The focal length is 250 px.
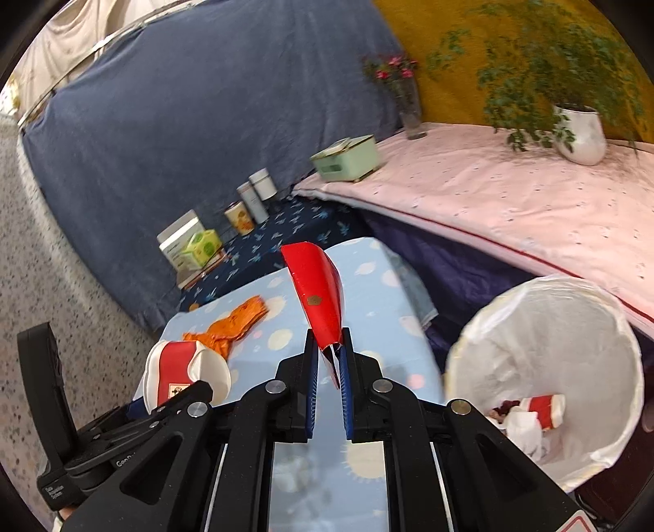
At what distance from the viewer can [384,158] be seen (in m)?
0.83

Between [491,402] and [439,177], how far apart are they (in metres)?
0.50

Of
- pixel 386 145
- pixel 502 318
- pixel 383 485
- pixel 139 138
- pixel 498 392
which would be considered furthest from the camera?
pixel 386 145

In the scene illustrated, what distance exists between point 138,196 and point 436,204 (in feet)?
3.49

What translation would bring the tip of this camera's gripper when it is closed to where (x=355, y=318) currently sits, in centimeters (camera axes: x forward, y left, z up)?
(23.7, -3.8, -2.6)

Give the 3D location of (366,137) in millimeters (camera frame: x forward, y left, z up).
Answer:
(691, -117, 423)

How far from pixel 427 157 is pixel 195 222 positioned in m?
0.92

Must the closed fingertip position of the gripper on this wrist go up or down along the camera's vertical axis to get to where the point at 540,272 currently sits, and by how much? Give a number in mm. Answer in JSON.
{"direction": "up", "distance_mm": 41}

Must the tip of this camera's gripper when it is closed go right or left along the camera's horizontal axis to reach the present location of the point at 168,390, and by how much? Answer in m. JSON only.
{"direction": "left", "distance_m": 0.142}

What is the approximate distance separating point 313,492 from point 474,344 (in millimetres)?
237

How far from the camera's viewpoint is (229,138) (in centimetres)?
88.2

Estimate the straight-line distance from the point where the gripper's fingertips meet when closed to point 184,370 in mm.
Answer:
139

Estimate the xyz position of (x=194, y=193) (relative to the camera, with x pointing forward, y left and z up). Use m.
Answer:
(0.925, 0.566, 0.346)

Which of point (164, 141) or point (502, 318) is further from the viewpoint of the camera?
point (164, 141)

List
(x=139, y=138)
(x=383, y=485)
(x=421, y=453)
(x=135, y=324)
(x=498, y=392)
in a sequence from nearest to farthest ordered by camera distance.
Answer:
(x=421, y=453) → (x=383, y=485) → (x=498, y=392) → (x=139, y=138) → (x=135, y=324)

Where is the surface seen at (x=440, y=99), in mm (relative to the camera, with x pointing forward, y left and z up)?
(843, -492, 776)

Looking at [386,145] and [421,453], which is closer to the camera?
[421,453]

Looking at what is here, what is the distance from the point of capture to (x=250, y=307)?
0.46 metres

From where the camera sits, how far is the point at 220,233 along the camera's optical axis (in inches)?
41.26

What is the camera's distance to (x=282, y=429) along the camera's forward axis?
2.61 inches

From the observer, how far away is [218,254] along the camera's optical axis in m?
0.90

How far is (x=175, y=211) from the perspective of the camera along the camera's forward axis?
0.92 m

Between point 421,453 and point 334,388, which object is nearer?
point 421,453

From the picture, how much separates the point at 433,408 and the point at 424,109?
4.212 feet

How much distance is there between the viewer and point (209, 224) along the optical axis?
1013mm

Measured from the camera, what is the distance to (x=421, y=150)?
764 millimetres

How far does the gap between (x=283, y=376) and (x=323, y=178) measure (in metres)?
0.82
